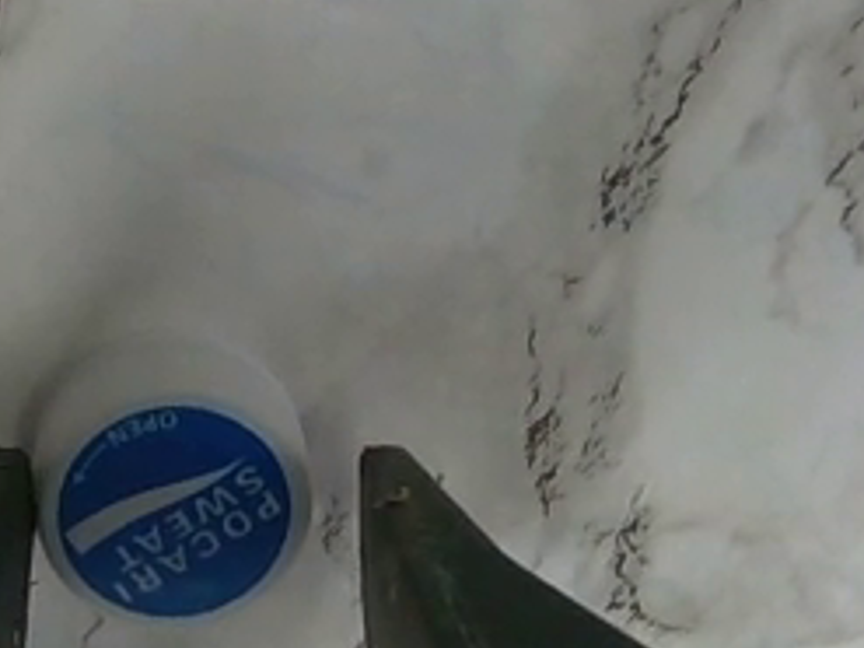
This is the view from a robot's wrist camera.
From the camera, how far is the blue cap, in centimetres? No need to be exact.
14 centimetres
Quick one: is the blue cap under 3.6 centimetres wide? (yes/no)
yes
